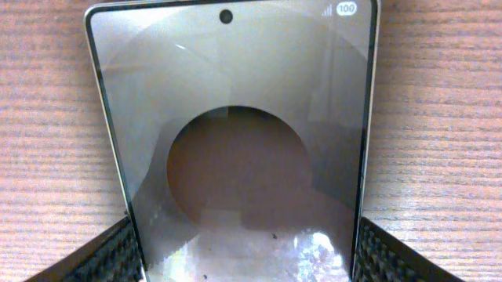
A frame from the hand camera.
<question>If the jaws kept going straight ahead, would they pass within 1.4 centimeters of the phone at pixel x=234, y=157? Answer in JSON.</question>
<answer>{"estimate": false}</answer>
